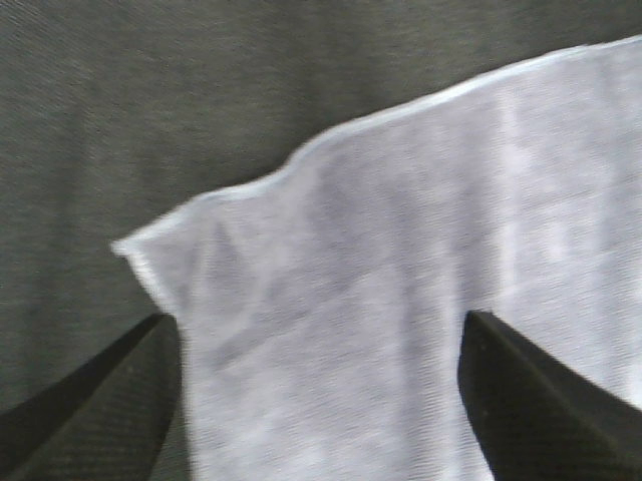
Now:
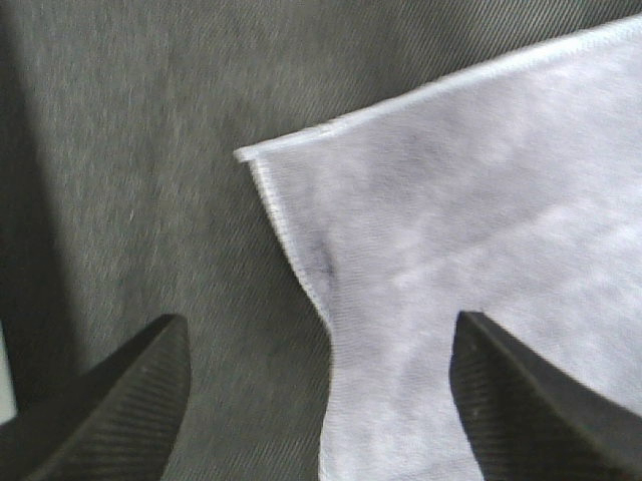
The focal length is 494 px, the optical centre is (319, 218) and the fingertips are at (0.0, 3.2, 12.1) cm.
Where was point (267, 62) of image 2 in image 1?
[191, 104]
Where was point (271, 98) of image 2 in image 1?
[195, 140]
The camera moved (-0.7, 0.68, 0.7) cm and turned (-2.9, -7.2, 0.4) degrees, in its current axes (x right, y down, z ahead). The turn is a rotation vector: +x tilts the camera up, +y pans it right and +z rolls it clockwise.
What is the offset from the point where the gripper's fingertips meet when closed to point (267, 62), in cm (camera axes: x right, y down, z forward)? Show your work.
Match in image 1: (191, 104)
Lens distortion: small
With the camera's turn undone = (191, 104) rotated by (2.9, 7.2, -0.4) degrees = (253, 81)
Parallax in y = 81 - 62 = 19 px
Pixels from centre = 81 - 218 = -137 px
Depth = (focal length * move down - pixels from centre * move ahead) / parallax = (494 * 0.68 - (-137) * 0.7) / 19 = (335.92 - (-95.9)) / 19 = 431.82 / 19 = 22.7 cm
Right of the camera = (x - centre x) * depth / focal length = (267 - 319) * 22.7 / 494 = -2.4 cm
Down from the camera = (y - centre y) * depth / focal length = (62 - 218) * 22.7 / 494 = -7.2 cm
From the fingertips = (right, down, depth) - fingertips = (-2.4, -7.2, 22.7) - (0.0, 3.2, 12.1) = (-2.4, -10.4, 10.6) cm
If I closed now, would that point be between the fingertips? no
